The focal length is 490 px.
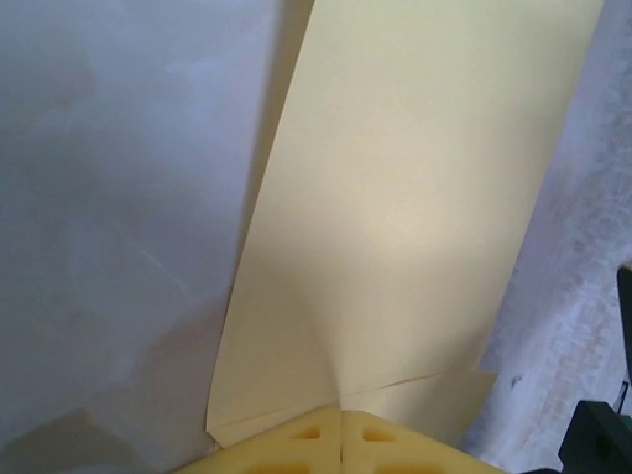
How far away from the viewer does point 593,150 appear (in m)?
0.191

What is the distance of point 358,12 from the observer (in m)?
0.072

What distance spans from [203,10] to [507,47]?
0.077m

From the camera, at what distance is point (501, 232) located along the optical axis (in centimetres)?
13.3

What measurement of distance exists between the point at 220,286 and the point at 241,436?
27 millimetres

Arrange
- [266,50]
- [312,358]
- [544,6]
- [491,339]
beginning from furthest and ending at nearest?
1. [491,339]
2. [544,6]
3. [312,358]
4. [266,50]

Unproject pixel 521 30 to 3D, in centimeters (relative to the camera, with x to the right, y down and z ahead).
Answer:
(4.6, -4.6, 10.8)

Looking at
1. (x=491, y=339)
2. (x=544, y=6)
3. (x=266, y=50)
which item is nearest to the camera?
(x=266, y=50)

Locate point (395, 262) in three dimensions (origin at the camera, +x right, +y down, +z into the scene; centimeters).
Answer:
(1.6, 0.5, 9.6)

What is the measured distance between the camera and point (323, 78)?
7.1 centimetres

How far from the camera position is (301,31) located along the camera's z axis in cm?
6.7

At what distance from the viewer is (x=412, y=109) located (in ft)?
0.288

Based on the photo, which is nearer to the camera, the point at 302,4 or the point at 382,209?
the point at 302,4

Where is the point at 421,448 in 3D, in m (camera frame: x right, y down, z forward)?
(0.016, 0.032, 0.072)

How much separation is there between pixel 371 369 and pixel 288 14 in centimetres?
6.8

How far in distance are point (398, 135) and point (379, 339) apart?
0.041 metres

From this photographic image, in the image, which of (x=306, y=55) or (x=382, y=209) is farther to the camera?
(x=382, y=209)

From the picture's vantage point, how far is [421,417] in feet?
0.416

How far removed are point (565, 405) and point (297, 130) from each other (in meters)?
0.298

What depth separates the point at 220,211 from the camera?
2.52 inches

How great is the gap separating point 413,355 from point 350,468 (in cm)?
5.0

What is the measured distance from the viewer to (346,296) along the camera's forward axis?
87 mm

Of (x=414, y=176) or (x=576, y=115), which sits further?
(x=576, y=115)
